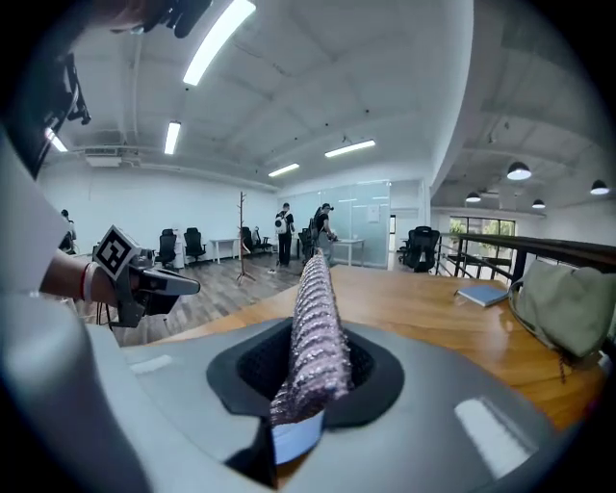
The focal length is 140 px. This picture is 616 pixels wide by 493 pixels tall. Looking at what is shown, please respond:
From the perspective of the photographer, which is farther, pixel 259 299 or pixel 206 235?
pixel 206 235

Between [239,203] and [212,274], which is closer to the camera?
[212,274]

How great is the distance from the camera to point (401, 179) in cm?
312.6

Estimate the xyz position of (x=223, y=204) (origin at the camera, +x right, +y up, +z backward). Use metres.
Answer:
(-2.783, 1.448, -4.353)

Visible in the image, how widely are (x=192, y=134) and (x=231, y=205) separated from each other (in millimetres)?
2484

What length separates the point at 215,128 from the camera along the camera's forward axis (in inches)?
101.87

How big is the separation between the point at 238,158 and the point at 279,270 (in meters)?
3.902

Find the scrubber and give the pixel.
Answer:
[316,308]

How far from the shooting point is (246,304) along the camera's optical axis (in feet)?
6.146

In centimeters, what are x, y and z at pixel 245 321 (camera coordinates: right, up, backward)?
(-16.2, -19.2, -34.3)

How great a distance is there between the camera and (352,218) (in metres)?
4.059

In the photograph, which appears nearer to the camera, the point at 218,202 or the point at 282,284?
the point at 282,284

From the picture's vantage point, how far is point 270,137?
10.797ft

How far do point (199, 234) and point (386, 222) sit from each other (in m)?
5.298

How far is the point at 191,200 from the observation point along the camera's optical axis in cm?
357.5

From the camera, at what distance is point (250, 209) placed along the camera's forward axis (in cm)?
507.9

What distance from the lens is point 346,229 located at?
4187 millimetres

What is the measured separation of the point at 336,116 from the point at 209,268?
4883 millimetres
